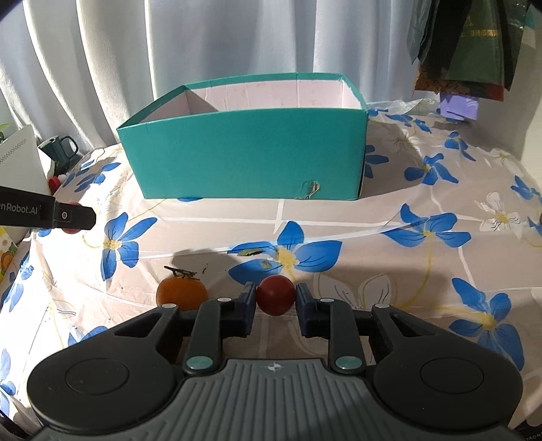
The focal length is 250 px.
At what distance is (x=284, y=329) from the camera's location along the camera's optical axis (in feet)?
0.592

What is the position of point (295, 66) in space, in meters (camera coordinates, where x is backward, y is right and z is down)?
(-0.455, 0.044, -0.340)

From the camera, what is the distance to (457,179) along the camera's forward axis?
0.975 ft

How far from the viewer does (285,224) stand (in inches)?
10.29

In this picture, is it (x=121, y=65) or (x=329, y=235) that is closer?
(x=329, y=235)

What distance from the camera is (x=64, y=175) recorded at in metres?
0.427

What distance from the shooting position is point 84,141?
1.578ft

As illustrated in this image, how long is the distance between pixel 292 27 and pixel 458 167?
405 millimetres

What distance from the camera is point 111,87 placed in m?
0.388

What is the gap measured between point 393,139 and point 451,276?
28.9 cm

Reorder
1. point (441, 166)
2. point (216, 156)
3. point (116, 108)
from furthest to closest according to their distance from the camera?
point (116, 108)
point (441, 166)
point (216, 156)

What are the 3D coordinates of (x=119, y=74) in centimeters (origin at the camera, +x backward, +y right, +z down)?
(-37.6, -32.0, -31.7)

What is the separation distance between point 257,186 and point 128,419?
265 mm

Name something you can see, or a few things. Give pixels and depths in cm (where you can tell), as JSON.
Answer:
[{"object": "stem", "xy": [182, 273]}, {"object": "small red fruit", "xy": [275, 295], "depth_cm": 12.0}]

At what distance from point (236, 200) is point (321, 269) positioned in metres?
0.135

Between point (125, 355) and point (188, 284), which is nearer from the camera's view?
point (125, 355)

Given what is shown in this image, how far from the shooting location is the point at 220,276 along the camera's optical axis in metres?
0.221

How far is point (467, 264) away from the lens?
199mm
